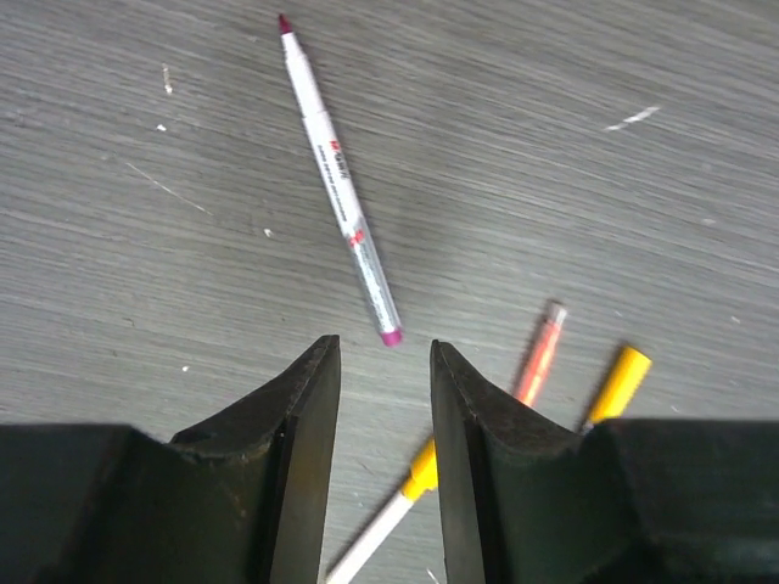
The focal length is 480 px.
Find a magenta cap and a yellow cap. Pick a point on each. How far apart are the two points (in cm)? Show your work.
Magenta cap: at (393, 337), depth: about 21.0 cm
Yellow cap: at (631, 368), depth: about 22.2 cm
Gap in the image plane: about 11.2 cm
Depth gap = 22.2 - 21.0 = 1.2 cm
Total distance = sqrt(gap in the image plane^2 + depth gap^2) = sqrt(11.2^2 + 1.2^2) = 11.3 cm
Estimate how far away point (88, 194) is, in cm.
18.7
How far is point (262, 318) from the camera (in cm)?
20.8
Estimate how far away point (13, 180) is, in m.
0.183
